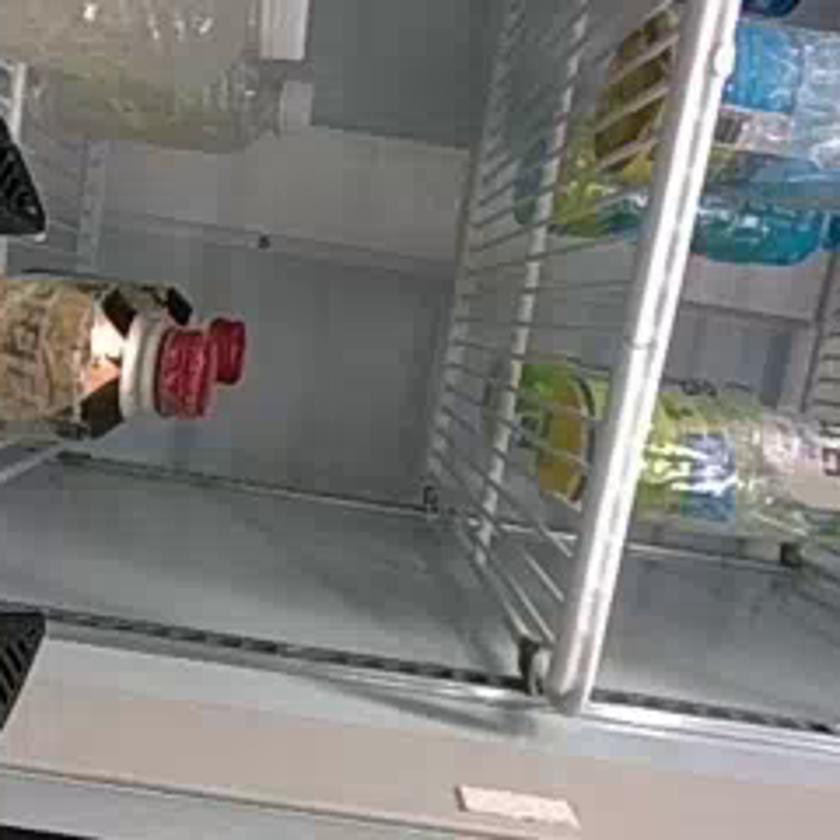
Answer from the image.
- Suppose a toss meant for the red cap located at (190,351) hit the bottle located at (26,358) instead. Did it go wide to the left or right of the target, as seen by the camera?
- left
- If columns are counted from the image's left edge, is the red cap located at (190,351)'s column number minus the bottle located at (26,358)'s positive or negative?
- positive
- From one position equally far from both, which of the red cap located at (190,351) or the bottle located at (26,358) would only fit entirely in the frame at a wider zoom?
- the bottle
